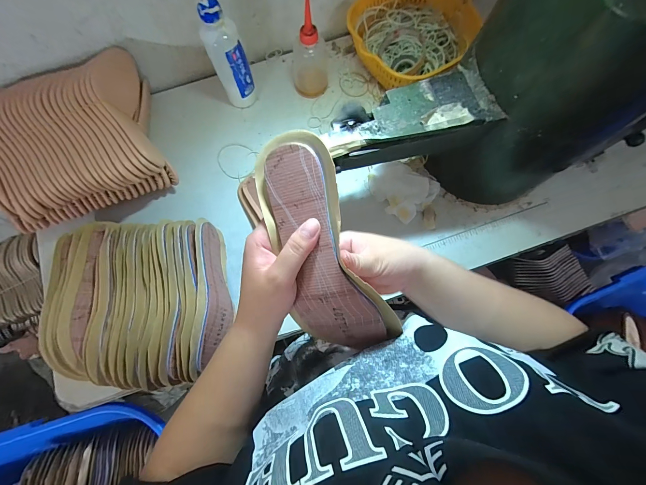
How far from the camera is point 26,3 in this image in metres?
0.38

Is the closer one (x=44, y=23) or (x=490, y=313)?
(x=490, y=313)

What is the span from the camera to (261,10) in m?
0.50

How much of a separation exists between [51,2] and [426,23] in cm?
55.7

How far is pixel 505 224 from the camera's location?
50.4 centimetres

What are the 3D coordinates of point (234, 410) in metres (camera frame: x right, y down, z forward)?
(-0.085, 0.161, 0.273)

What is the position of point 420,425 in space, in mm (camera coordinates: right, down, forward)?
(71, 135, 212)

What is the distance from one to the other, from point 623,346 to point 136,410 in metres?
0.64

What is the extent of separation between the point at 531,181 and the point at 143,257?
61.3 centimetres

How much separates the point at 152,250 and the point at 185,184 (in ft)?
0.49

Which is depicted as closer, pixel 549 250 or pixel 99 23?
pixel 99 23

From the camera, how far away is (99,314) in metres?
0.38

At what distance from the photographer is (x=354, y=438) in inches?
7.86

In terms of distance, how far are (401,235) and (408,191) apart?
7.6 centimetres

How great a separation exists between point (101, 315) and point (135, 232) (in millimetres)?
127

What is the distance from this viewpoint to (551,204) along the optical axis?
0.51 metres

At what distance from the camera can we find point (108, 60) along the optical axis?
0.43 m

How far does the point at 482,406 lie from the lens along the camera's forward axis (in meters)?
0.20

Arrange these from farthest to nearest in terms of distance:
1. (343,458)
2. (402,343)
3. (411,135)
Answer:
(411,135) → (402,343) → (343,458)

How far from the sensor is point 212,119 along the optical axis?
0.55 m

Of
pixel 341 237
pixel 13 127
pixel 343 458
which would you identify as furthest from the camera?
pixel 13 127

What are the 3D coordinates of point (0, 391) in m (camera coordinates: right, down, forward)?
(-1.310, 0.606, 1.137)

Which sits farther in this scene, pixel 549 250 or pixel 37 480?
pixel 549 250
